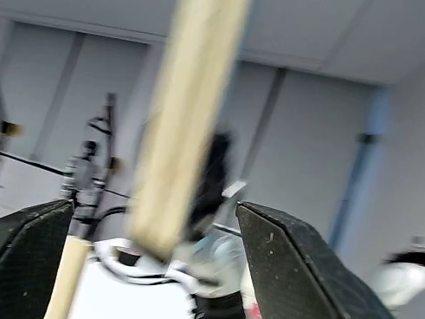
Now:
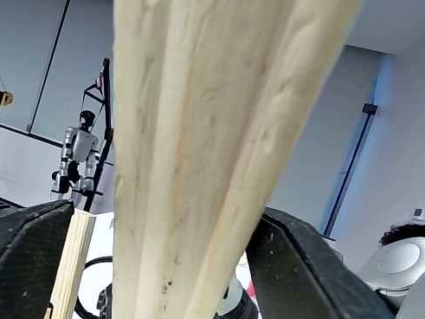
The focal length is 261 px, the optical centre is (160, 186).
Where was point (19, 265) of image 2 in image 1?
on the gripper
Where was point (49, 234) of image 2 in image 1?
on the gripper
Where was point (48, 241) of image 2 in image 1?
on the gripper
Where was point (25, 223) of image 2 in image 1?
on the gripper
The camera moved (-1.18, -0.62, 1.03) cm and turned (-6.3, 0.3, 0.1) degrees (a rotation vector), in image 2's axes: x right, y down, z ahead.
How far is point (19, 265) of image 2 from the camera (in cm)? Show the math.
Same point in image 1: it moves with the camera, so can't triangulate
Estimated depth ≈ 6.5 cm
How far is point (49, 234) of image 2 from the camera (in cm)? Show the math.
Same point in image 1: it moves with the camera, so can't triangulate
Estimated depth ≈ 8.1 cm
